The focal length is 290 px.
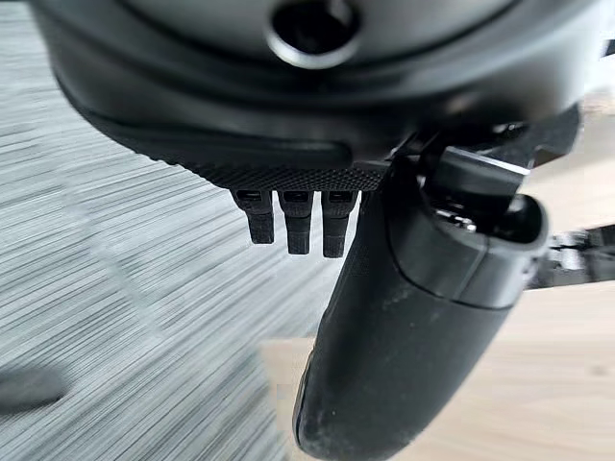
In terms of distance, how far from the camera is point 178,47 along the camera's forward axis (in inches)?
1.67

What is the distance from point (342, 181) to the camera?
0.275ft

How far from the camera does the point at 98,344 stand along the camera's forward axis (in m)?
0.513

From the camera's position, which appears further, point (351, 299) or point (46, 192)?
point (46, 192)

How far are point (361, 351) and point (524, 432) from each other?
34.5 cm

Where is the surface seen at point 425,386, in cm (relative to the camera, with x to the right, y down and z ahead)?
(2.2, 3.2, 6.4)

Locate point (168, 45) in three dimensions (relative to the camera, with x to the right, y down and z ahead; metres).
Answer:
(-0.022, -0.028, 0.042)

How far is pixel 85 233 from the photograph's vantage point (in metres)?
0.536

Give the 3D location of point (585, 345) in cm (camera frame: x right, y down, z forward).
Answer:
(23.0, 9.1, 25.5)

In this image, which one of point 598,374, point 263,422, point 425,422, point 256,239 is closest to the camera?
point 425,422

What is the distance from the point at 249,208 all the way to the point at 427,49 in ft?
0.367

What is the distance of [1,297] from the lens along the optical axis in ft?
1.457

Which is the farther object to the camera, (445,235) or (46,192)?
(46,192)

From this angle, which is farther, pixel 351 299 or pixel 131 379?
pixel 131 379

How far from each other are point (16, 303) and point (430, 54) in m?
0.658

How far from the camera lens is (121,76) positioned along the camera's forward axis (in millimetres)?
46

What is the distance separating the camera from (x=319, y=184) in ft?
0.291

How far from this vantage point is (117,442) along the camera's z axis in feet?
1.640

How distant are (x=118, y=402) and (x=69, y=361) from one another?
0.356ft

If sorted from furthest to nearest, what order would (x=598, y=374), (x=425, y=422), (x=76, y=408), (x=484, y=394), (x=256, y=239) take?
1. (x=76, y=408)
2. (x=484, y=394)
3. (x=598, y=374)
4. (x=256, y=239)
5. (x=425, y=422)

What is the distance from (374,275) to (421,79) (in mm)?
36

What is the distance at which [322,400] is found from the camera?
7.5 centimetres

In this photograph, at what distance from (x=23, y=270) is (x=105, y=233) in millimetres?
128
